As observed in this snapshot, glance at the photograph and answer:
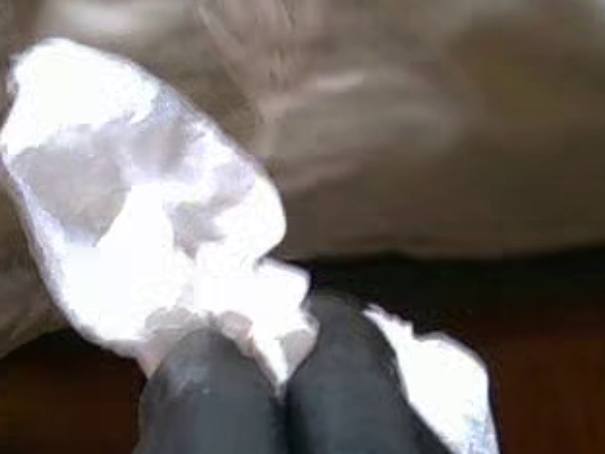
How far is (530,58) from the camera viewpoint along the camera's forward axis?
0.256 metres

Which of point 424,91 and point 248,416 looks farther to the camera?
point 424,91

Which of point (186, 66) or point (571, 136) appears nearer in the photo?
point (186, 66)

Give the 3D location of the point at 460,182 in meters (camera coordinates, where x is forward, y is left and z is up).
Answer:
(0.298, -0.059, 0.016)

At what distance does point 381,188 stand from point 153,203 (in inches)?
7.52

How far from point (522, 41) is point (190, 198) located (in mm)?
174

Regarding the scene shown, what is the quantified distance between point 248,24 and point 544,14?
9.0cm

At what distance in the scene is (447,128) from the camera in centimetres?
27.4

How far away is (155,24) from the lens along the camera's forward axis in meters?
0.230

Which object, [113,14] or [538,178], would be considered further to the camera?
[538,178]

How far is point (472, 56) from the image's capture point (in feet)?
0.834

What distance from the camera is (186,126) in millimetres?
112

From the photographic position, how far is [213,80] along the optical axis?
0.801ft

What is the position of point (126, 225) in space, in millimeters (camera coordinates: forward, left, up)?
(106, 24, 0)

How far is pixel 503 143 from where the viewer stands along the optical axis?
0.285 metres

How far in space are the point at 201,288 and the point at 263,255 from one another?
13 millimetres

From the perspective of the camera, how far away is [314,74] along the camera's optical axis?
0.827 feet
